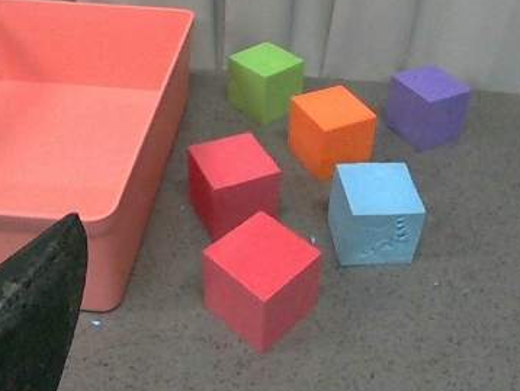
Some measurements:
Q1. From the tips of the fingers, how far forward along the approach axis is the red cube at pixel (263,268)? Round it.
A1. approx. 0.21 meters

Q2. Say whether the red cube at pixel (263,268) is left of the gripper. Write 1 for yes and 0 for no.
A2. 1

